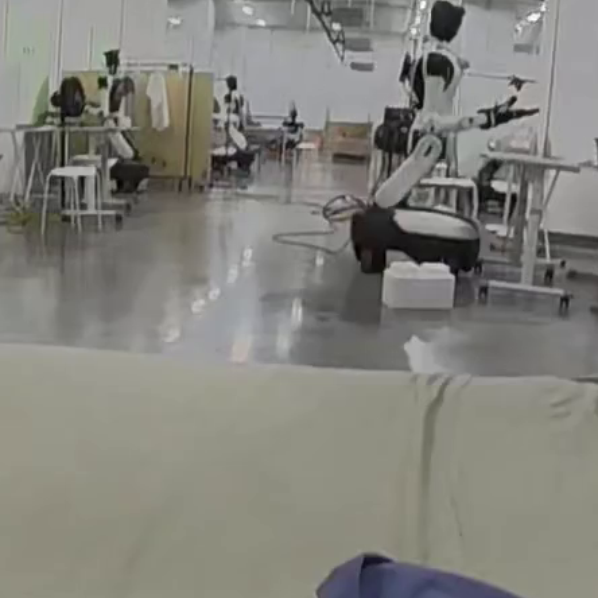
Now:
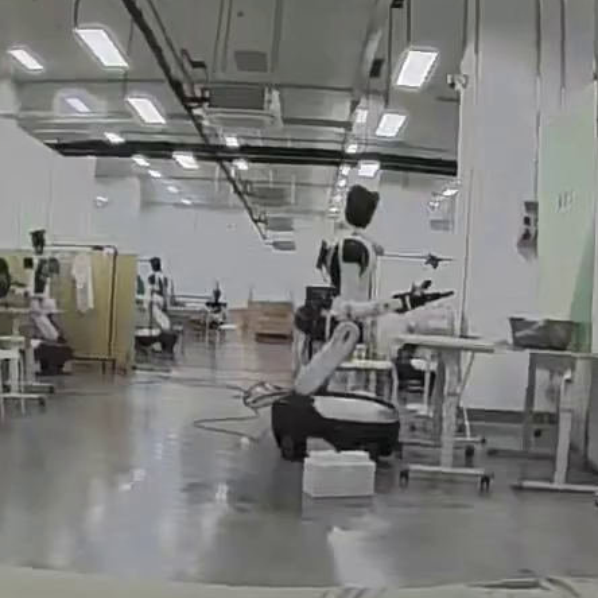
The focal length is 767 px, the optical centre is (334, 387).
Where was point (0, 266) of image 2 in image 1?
[74, 86]
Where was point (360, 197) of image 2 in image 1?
[444, 11]
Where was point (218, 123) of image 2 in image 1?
out of view
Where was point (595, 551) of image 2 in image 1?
out of view
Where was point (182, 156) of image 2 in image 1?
out of view
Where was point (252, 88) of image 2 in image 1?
out of view
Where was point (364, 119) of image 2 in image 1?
out of view
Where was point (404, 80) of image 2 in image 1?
out of view
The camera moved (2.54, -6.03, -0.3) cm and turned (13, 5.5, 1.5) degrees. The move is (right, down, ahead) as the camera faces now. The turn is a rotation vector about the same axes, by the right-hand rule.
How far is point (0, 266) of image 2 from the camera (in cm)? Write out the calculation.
Match in image 1: (74, 86)
Lens distortion: too large to triangulate
Depth by eye ≈ 603.7 cm
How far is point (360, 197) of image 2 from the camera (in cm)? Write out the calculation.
Match in image 1: (444, 11)
Lens distortion: too large to triangulate
Depth by eye ≈ 432.0 cm
